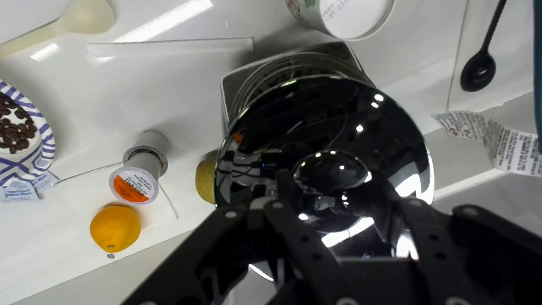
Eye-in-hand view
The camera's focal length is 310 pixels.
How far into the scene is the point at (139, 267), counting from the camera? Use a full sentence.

The point at (139, 267) has a depth from the camera of 19.3 inches.

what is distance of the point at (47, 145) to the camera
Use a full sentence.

Relative to the camera, the point at (47, 145) sits at a depth of 14.0 inches.

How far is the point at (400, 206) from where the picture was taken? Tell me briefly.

The point at (400, 206) sits 4.9 inches from the camera.

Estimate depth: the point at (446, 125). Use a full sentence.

Along the camera's viewing axis, the point at (446, 125) is 13.5 inches out.

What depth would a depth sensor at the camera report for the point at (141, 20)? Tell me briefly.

The scene depth at the point at (141, 20) is 12.8 inches.

